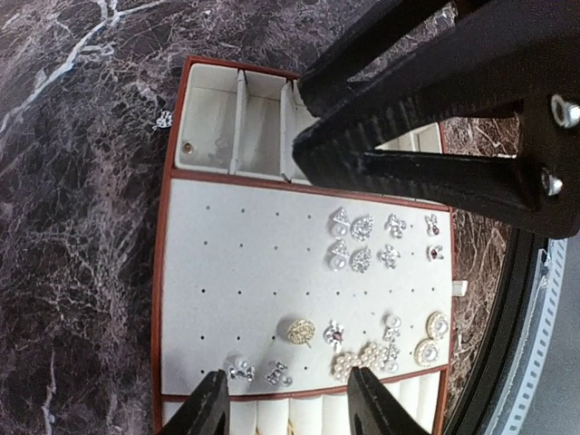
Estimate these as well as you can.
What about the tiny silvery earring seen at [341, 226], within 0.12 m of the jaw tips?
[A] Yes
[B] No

[A]

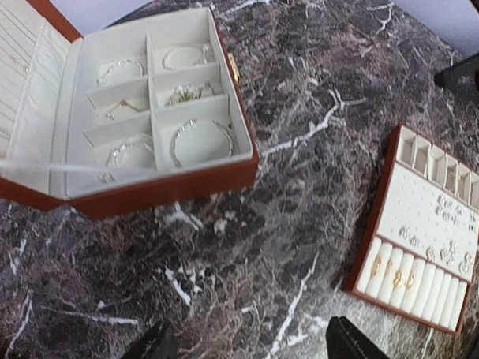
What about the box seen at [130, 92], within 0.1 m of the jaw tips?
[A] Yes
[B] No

[B]

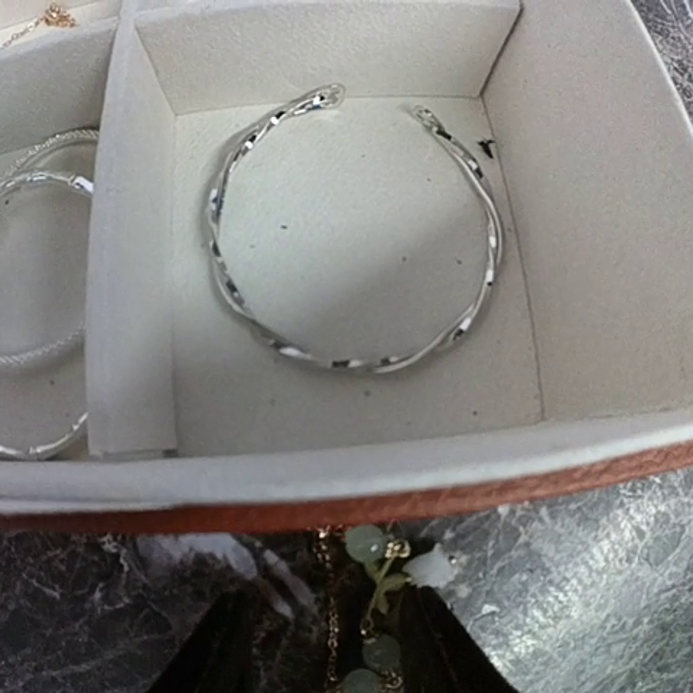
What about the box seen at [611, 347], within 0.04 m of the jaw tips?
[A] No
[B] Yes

[A]

